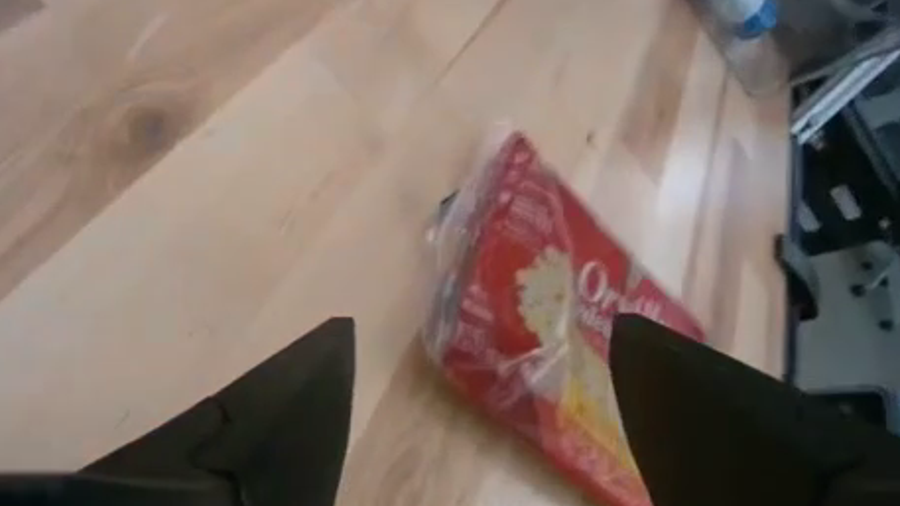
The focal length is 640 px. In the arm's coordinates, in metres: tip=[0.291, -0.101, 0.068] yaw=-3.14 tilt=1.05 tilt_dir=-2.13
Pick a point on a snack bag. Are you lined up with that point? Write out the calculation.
Snack bag: pixel (540, 280)
Where the gripper would land if it went straight down: (267, 411)
Offset right in the picture ≈ 0.089 m
Offset up in the picture ≈ 0.054 m
Picture right, in the arm's axes = (cos(yaw), sin(yaw)) = (cos(-3.14), sin(-3.14)) = (-1.000, -0.002)
Picture up, in the arm's axes = (-sin(yaw), cos(yaw)) = (0.002, -1.000)
Move = offset right · picture right + offset up · picture up = 0.089 · (-1.000, -0.002) + 0.054 · (0.002, -1.000) = (-0.089, -0.054) m
Target = tip + move = (0.291, -0.101) + (-0.089, -0.054) = (0.202, -0.155) m
Distance to move = √((-0.089)² + (-0.054)²) = 0.104 m
Lined up (within 0.02 m)? 0.104 ≥ 0.02, so no
